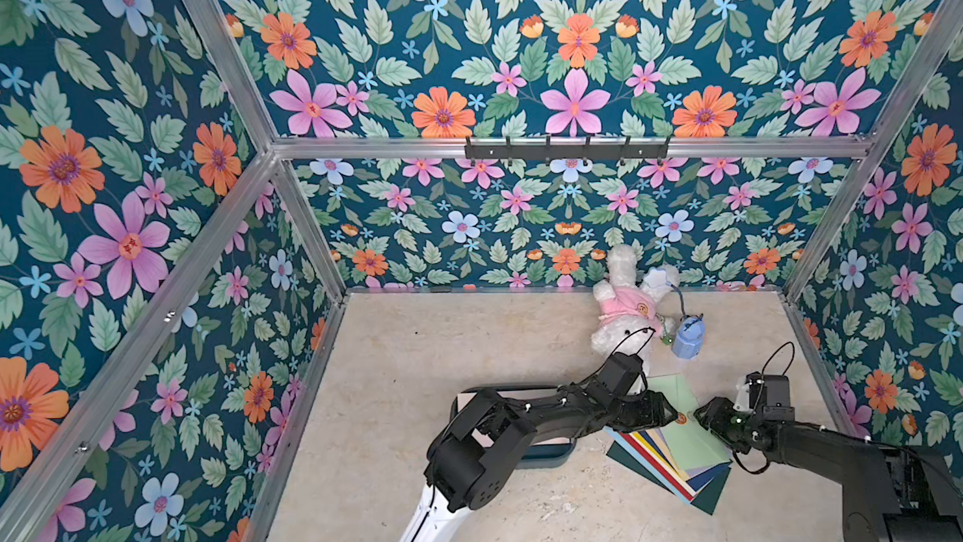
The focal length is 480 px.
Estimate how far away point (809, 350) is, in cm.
115.5
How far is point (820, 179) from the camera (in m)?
1.026
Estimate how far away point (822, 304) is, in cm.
114.7
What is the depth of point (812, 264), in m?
1.173
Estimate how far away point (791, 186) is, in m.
1.038
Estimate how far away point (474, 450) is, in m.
0.596
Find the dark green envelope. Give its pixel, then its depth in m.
(707, 502), 0.887 m
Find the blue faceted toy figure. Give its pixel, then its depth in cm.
(691, 330), 103.2 cm
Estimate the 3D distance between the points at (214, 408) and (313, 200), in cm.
48.6
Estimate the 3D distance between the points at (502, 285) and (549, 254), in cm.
15.6
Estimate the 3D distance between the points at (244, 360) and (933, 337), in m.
1.255
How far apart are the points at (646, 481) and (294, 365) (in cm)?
81.0
